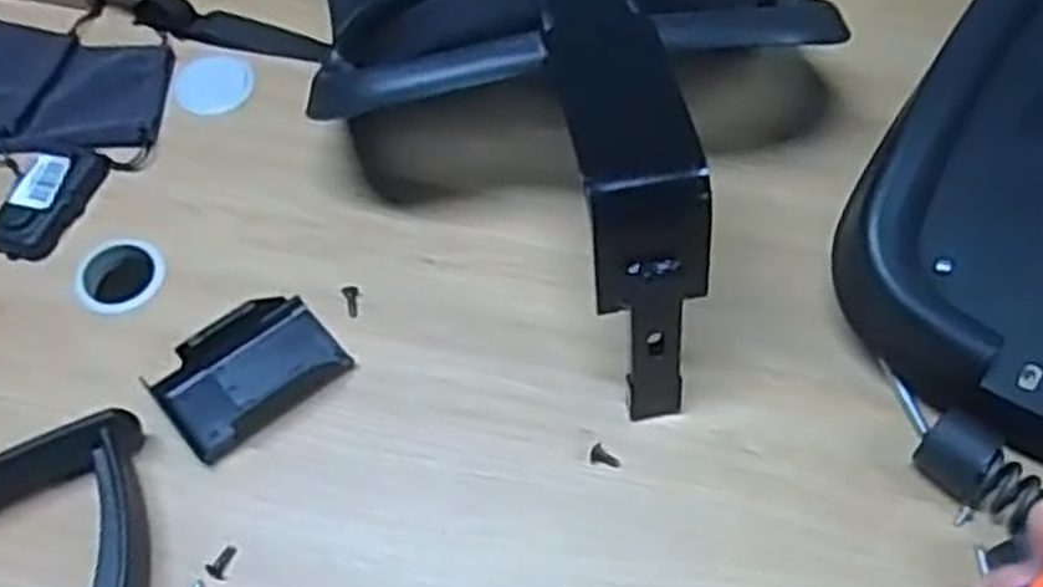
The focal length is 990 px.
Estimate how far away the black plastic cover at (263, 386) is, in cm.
72.0
